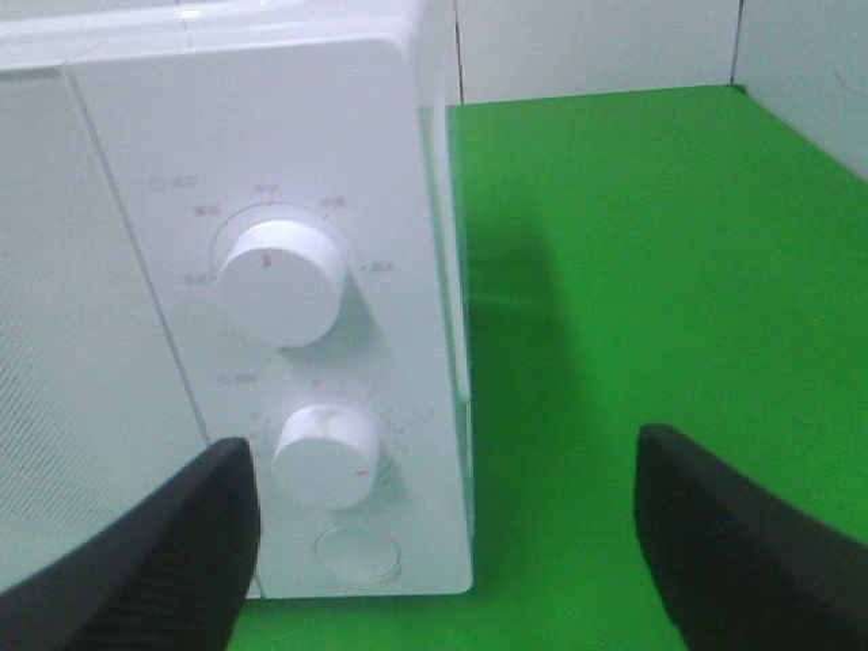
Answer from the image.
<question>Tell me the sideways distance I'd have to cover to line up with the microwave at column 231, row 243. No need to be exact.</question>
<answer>left: 0.06 m</answer>
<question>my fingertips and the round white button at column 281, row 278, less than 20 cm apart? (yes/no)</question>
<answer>yes</answer>
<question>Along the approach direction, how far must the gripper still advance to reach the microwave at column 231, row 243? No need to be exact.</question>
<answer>0.10 m</answer>
